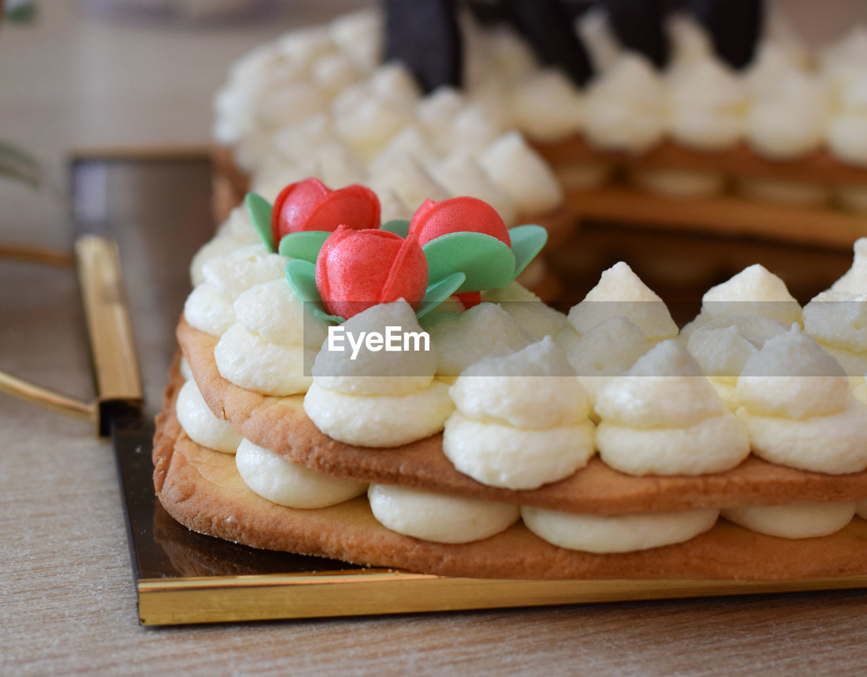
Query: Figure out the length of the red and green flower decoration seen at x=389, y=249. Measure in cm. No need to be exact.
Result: I make the red and green flower decoration seen at x=389, y=249 about 6 cm.
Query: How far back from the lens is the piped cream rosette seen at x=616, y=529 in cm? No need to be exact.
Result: About 33 cm.
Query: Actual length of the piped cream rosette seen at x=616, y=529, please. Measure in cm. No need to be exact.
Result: About 4 cm.
